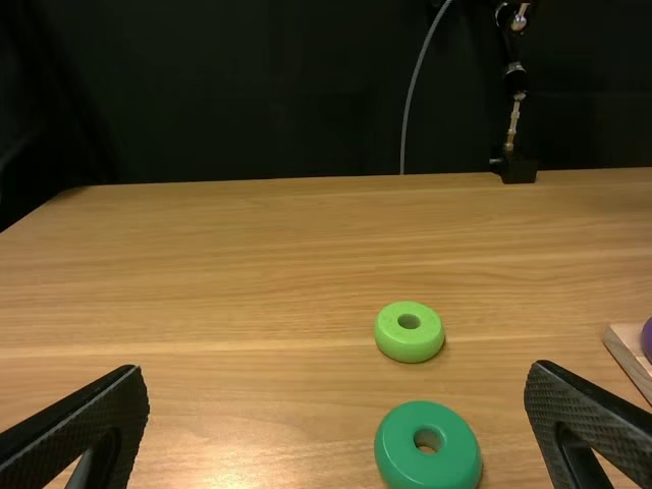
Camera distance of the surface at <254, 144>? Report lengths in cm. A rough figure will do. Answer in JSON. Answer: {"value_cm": 71}
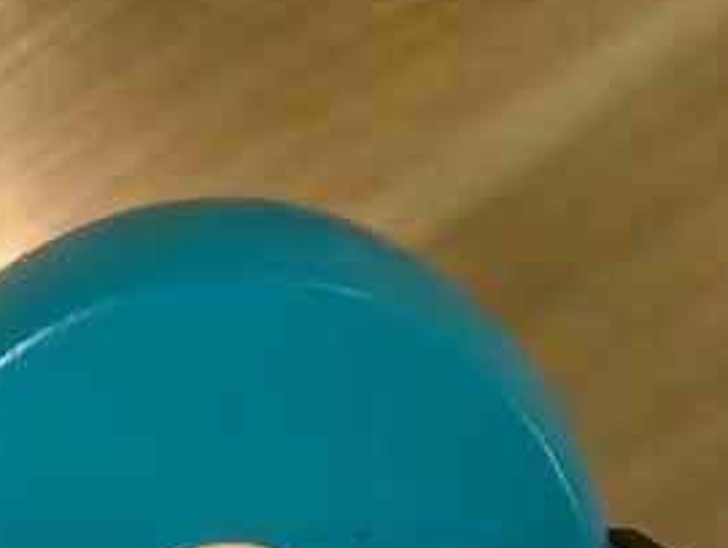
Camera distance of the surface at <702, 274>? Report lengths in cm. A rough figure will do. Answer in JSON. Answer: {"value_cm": 21}
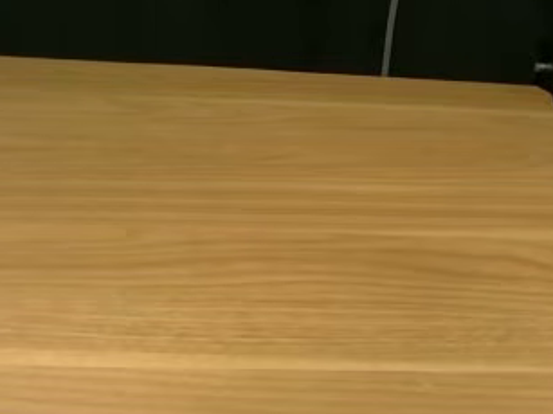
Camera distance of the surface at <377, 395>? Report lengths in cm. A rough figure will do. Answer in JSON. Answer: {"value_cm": 30}
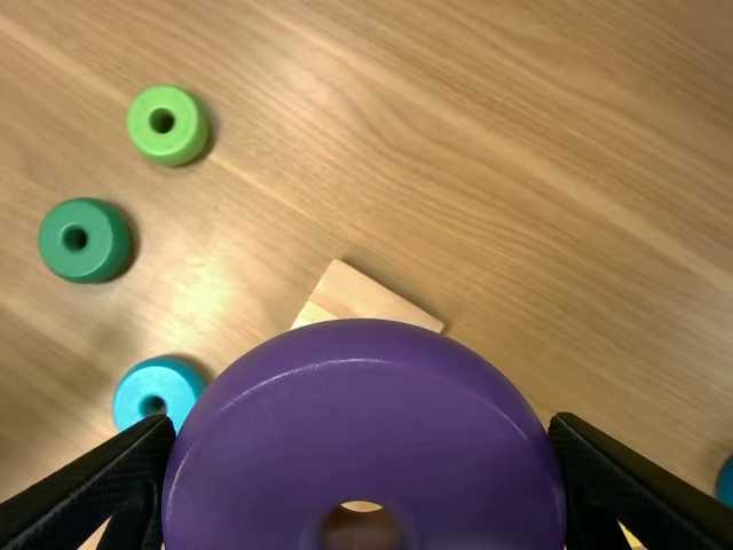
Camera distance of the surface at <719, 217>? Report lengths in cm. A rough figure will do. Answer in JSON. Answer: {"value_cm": 31}
